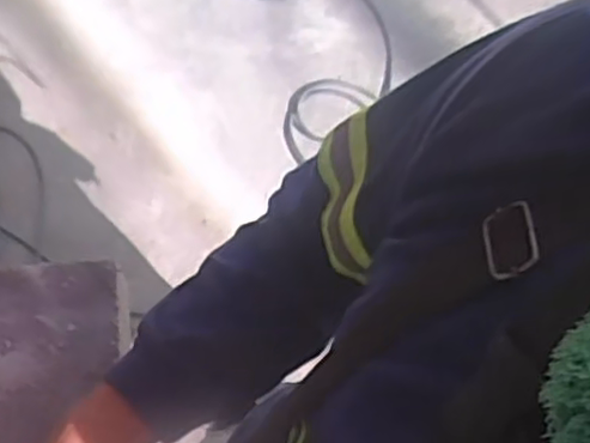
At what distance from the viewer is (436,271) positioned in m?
0.316

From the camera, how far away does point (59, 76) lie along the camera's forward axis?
165.2cm

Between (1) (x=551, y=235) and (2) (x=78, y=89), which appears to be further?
(2) (x=78, y=89)

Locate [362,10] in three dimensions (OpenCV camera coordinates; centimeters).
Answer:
(14.0, -46.9, 181.8)

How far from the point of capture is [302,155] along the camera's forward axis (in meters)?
1.696

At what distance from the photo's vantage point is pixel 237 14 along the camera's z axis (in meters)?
1.757

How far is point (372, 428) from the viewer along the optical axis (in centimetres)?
31.5

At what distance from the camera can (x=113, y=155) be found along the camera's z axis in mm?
1607

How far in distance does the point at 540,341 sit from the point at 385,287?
99mm

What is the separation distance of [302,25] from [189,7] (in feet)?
0.830

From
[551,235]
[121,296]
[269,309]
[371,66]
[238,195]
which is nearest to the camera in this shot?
[551,235]

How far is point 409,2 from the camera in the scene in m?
1.914

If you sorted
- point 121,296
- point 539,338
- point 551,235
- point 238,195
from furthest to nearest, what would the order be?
point 238,195
point 121,296
point 551,235
point 539,338

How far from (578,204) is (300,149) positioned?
143.1cm

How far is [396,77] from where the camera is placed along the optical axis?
6.006 ft

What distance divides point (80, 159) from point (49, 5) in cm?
38.7

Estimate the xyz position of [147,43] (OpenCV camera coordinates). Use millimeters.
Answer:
(-325, -389, 1690)

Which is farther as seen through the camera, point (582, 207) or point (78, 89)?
point (78, 89)

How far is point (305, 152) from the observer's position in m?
1.703

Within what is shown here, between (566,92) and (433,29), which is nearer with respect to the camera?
(566,92)

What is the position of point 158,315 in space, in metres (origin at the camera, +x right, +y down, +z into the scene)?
(-0.095, 0.065, 0.524)

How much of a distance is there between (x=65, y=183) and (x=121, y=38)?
36.1 centimetres

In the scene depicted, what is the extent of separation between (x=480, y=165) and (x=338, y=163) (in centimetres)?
17.7
